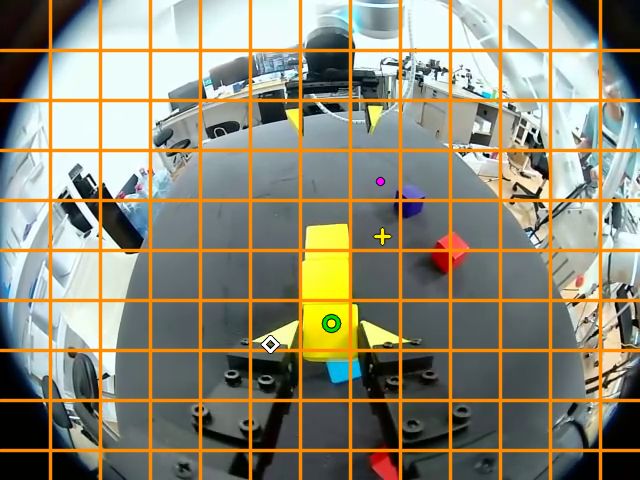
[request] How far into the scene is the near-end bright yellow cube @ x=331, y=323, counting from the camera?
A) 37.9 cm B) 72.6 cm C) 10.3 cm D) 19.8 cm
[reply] C
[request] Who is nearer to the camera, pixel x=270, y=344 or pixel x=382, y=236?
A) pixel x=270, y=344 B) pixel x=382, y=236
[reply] A
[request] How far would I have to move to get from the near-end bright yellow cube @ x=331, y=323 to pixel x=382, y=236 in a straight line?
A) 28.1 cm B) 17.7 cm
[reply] B
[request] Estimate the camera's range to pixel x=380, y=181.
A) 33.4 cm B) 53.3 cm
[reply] A
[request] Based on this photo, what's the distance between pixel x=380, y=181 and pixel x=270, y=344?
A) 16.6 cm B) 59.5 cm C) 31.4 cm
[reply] C
